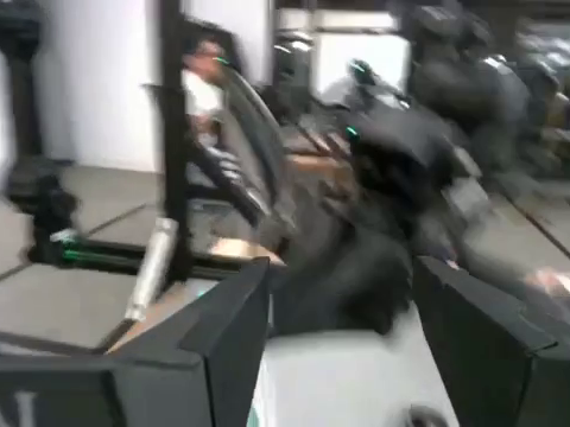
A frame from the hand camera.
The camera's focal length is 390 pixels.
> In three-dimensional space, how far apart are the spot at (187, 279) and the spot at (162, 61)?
0.330 m
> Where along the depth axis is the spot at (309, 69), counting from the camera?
3.568 m
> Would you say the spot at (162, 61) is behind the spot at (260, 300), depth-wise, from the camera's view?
yes
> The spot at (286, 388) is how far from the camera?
0.417 m
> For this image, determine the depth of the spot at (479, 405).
0.074 m
